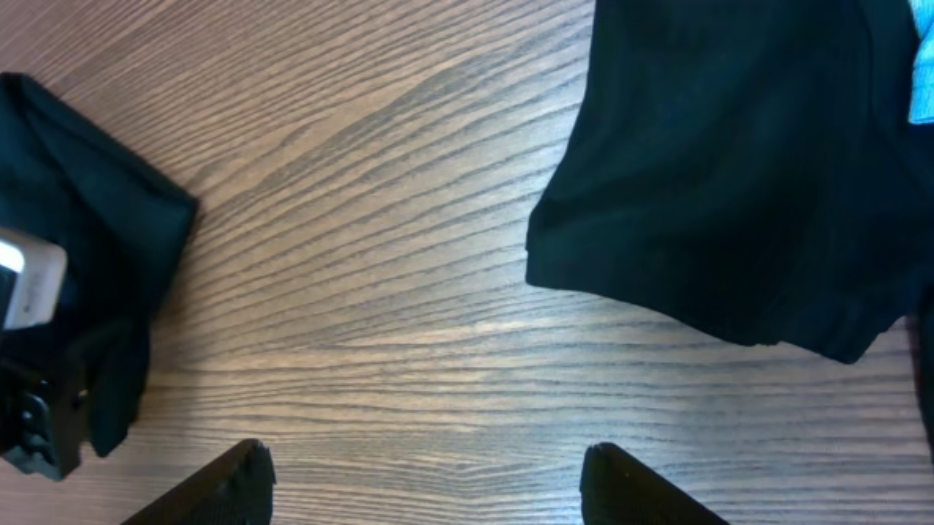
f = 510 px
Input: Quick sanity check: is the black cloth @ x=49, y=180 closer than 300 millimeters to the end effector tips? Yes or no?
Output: no
